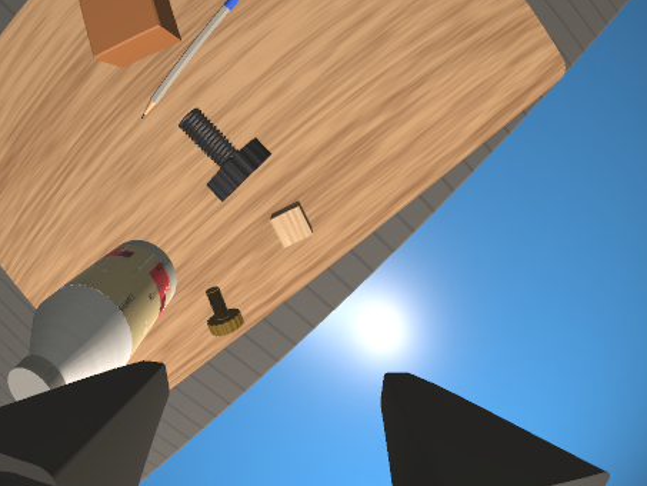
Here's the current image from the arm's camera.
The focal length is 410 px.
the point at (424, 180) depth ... 310 millimeters
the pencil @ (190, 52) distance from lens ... 267 millimeters
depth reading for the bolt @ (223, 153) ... 268 millimeters
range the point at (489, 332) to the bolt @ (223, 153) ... 1273 millimeters
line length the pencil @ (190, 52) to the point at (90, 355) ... 217 millimeters
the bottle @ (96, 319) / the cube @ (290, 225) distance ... 147 millimeters
